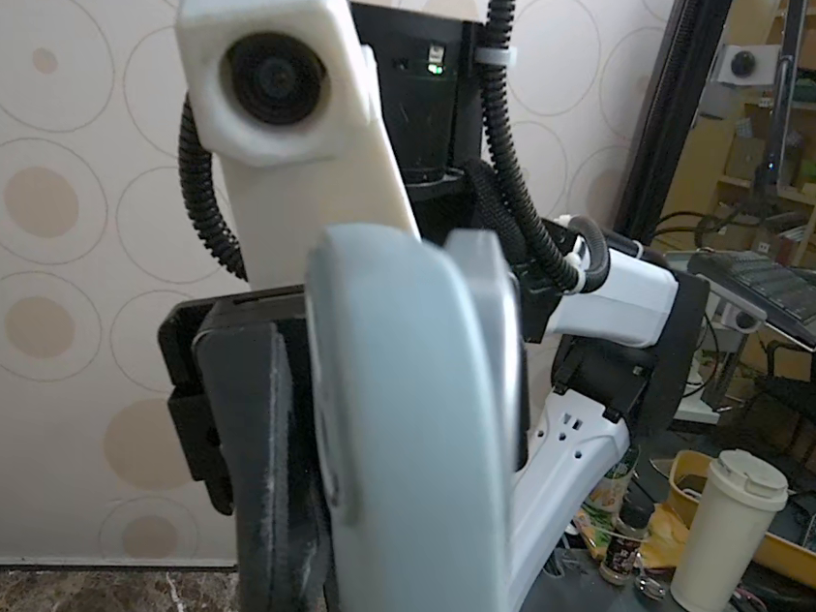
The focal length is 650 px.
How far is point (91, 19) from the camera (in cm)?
54.1
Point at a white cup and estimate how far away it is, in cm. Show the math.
Position in the image: (746, 487)
Edge pixels: (678, 602), (762, 460)
Apparent size = √((762 − 678)² + (602 − 460)²) = 165 px
Actual size ≈ 19.8 cm
Distance from the camera = focal length × actual size / apparent size = 650 × 19.8 / 165 = 78.0 cm
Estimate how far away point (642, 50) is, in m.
0.683
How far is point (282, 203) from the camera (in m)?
0.153
